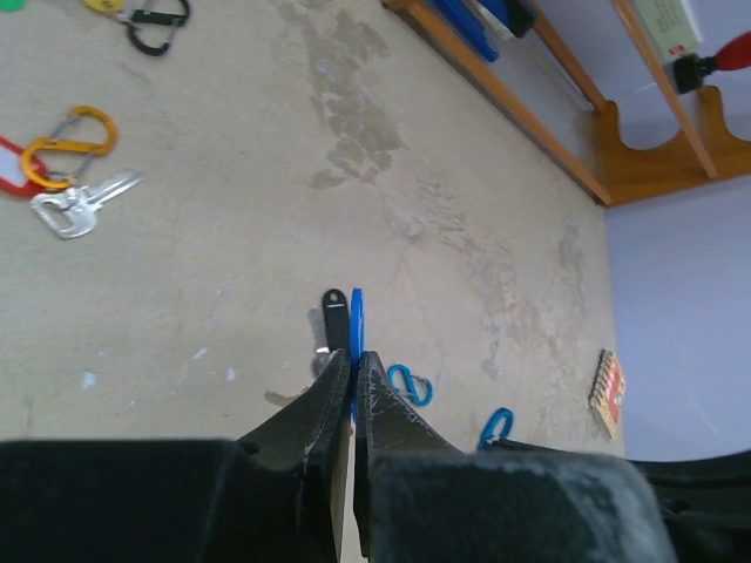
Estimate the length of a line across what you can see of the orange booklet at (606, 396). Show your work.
Physical size ≈ 10.8 cm
Edge pixels: (603, 425), (612, 351)
Size in pixels = √((612 − 603)² + (425 − 351)²) = 75 px
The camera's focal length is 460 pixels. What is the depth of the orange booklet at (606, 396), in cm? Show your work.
Depth = focal length × physical size ÷ size in pixels = 460 × 10.8 ÷ 75 = 66.2 cm
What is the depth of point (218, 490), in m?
0.03
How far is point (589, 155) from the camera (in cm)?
71.9
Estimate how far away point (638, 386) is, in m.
0.69
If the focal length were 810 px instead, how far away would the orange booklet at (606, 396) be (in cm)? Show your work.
Depth = focal length × physical size ÷ size in pixels = 810 × 10.8 ÷ 75 = 116.6 cm
